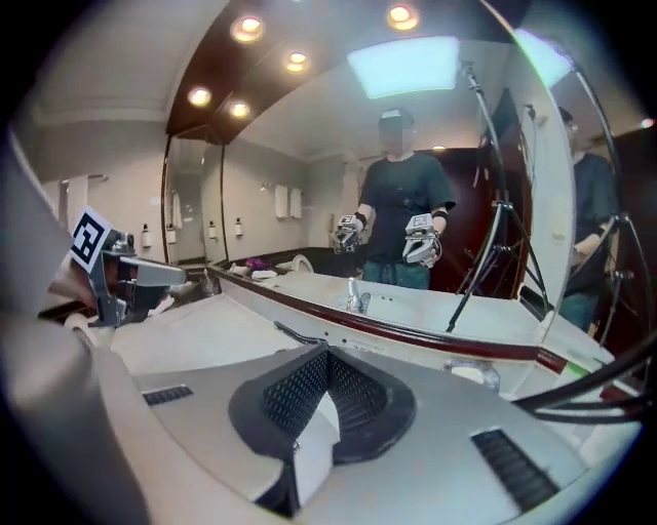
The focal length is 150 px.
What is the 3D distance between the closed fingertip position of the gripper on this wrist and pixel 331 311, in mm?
258

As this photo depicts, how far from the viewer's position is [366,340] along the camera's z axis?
31.4 centimetres

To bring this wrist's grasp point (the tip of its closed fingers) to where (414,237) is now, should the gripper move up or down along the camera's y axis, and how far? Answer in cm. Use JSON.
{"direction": "up", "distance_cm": 14.6}

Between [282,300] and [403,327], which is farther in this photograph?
[282,300]

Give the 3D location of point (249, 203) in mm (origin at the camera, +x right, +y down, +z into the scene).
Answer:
(-793, -612, 1380)

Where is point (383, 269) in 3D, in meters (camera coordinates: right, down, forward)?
(0.320, 0.026, 0.891)

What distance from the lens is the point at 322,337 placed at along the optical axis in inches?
15.32

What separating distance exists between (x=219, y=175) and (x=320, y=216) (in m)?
1.260

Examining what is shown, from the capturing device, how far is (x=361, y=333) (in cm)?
31.8

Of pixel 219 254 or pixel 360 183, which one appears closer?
pixel 219 254

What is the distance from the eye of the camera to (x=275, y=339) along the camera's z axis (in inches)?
16.97

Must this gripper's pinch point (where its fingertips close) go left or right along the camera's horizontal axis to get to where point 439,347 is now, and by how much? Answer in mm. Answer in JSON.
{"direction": "right", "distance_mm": 207}

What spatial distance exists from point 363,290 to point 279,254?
1.276 m

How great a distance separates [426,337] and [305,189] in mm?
2106

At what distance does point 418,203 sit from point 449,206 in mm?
157

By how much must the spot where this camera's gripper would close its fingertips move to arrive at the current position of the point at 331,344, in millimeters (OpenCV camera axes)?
(11, 153, 269)

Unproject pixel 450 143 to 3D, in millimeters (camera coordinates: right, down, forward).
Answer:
(1225, -1243, 1082)

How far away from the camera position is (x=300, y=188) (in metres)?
1.862

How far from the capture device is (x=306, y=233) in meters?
2.092

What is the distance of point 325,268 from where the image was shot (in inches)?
84.72

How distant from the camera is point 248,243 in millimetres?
1454

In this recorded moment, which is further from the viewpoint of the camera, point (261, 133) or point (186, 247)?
point (261, 133)

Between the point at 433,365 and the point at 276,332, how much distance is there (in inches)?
17.44

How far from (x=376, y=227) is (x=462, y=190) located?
1.085m

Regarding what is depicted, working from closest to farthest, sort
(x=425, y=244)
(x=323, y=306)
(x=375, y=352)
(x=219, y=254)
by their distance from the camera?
(x=375, y=352)
(x=323, y=306)
(x=425, y=244)
(x=219, y=254)

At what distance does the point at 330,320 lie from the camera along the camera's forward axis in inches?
14.01

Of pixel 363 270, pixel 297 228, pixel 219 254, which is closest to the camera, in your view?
pixel 363 270
